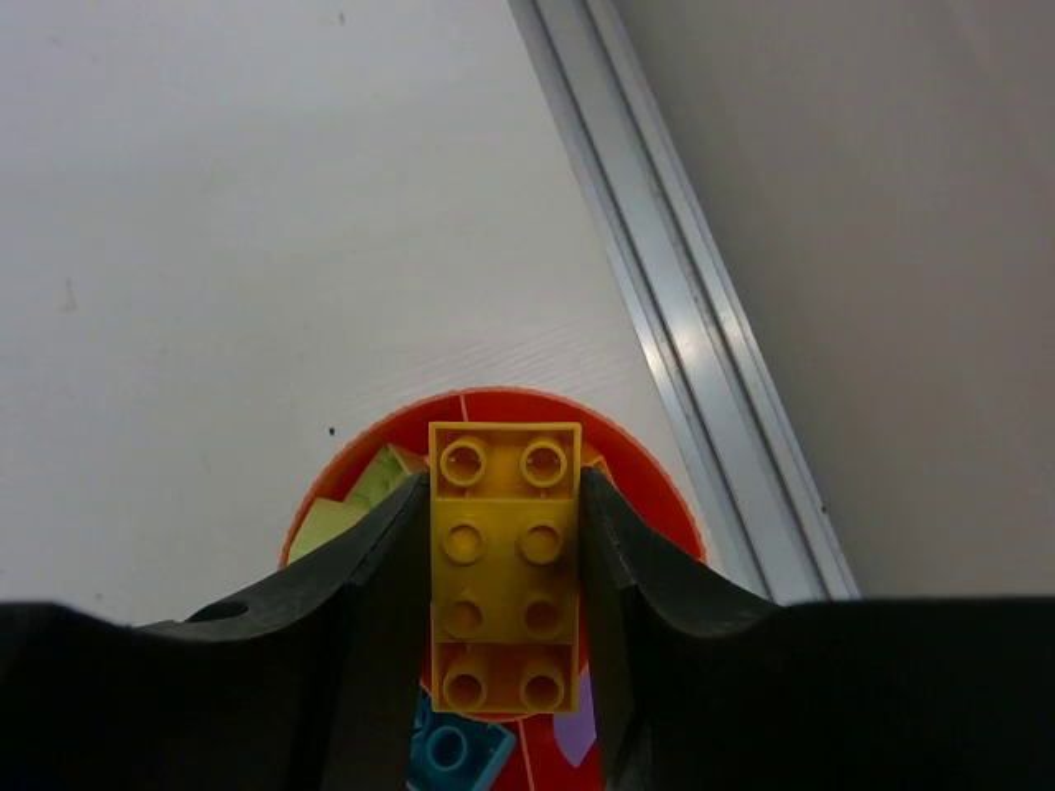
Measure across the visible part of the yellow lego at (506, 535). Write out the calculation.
Physical span ≈ 6.2 cm
Edge pixels: (506, 424), (506, 712)
Apparent span = 712 - 424 = 288 px
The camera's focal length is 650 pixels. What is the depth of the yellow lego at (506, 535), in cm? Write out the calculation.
Distance from the camera = focal length * physical span / apparent span = 650 * 6.2 / 288 = 14.0 cm
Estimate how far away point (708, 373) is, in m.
0.356
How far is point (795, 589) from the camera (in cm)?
33.8
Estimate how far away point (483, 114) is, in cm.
35.7
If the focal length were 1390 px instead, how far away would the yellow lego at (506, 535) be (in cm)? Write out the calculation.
Distance from the camera = focal length * physical span / apparent span = 1390 * 6.2 / 288 = 29.9 cm
